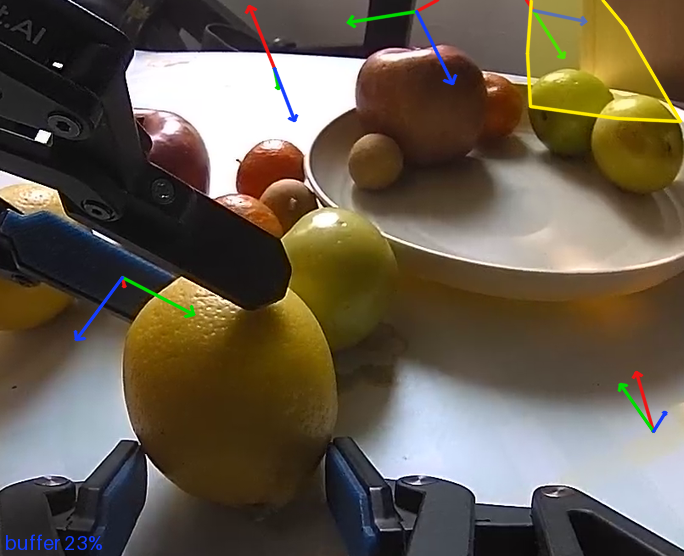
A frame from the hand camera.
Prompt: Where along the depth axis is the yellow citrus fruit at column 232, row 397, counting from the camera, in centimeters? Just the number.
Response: 12.0

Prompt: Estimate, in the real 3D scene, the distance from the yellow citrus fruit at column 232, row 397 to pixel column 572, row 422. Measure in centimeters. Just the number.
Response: 11.3

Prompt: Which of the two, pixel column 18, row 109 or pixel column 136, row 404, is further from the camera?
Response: pixel column 136, row 404

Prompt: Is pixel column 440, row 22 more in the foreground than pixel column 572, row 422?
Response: no

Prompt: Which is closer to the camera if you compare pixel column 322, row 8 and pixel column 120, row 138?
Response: pixel column 120, row 138

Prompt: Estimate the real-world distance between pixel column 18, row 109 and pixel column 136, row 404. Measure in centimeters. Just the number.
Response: 6.6

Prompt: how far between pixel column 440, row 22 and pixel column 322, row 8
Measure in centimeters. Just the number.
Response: 23.2

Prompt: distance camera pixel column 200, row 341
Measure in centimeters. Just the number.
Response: 12.3

